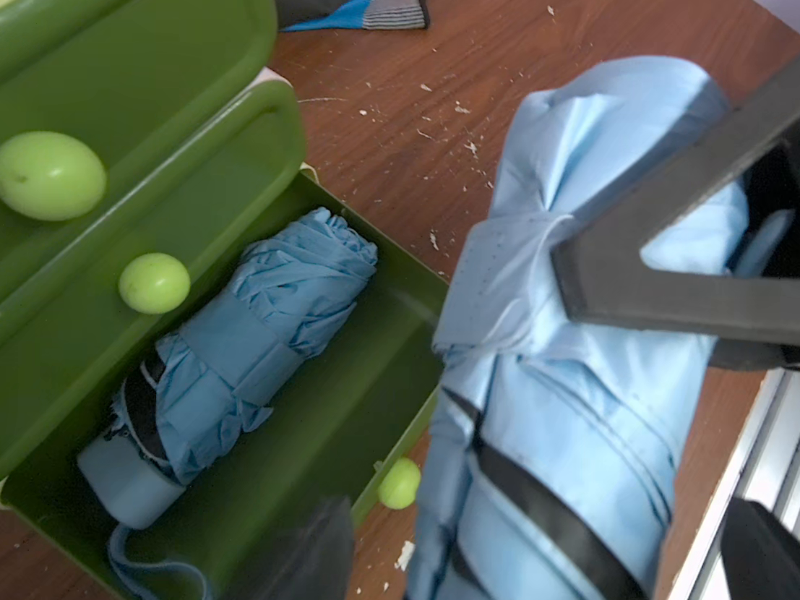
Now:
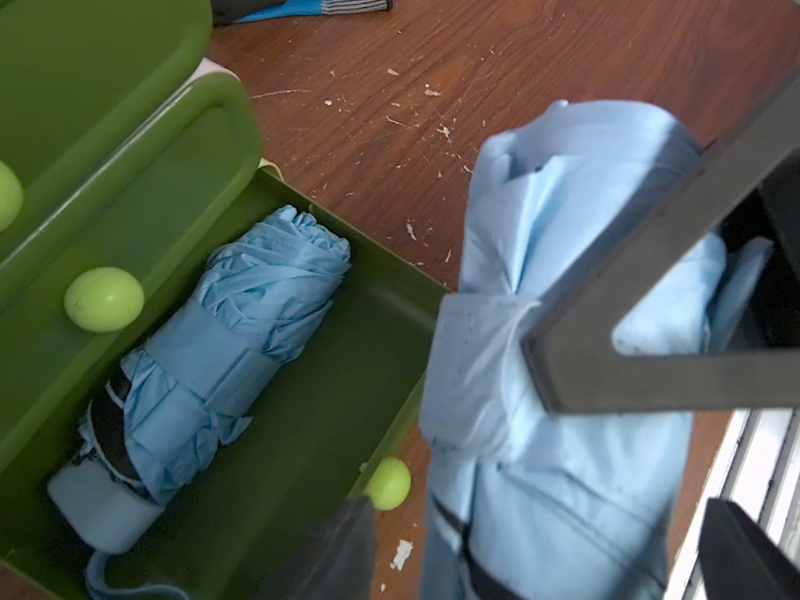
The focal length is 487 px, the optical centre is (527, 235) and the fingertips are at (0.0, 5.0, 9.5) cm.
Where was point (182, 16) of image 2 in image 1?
[252, 28]
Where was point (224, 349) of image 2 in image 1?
[254, 340]
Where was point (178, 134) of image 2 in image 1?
[234, 134]
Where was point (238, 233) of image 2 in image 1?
[273, 231]
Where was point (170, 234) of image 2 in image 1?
[215, 227]
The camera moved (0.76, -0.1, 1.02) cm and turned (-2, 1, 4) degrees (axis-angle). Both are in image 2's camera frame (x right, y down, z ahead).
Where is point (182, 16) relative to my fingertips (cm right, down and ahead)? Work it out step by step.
Match in image 1: (252, 28)
Lens distortion: small
With the camera's turn undone = (252, 28) rotated by (2, -1, -4) degrees = (222, 26)
Disparity in x = 222 - 182 = 40 px
Pixels from centre = 222 - 527 = -305 px
Depth = (focal length * move right - pixels from centre * move ahead) / disparity = (487 * 0.76 - (-305) * 1.02) / 40 = (370.12 - (-311.1)) / 40 = 681.22 / 40 = 17.0 cm
Right of the camera: about -12.1 cm
Down from the camera: about -7.2 cm
Offset = (right, down, depth) - fingertips = (-12.1, -7.2, 17.0) - (0.0, 5.0, 9.5) = (-12.1, -12.2, 7.5) cm
Between the fingers? no
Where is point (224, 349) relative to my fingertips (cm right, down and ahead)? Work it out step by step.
Match in image 1: (254, 340)
Lens distortion: small
With the camera's turn undone = (254, 340) rotated by (2, -1, -4) degrees = (252, 342)
Disparity in x = 252 - 224 = 28 px
Pixels from centre = 252 - 527 = -275 px
Depth = (focal length * move right - pixels from centre * move ahead) / disparity = (487 * 0.76 - (-275) * 1.02) / 28 = (370.12 - (-280.5)) / 28 = 650.62 / 28 = 23.2 cm
Right of the camera: about -14.5 cm
Down from the camera: about 5.0 cm
Offset = (right, down, depth) - fingertips = (-14.5, 5.0, 23.2) - (0.0, 5.0, 9.5) = (-14.5, 0.0, 13.7) cm
Between the fingers? no
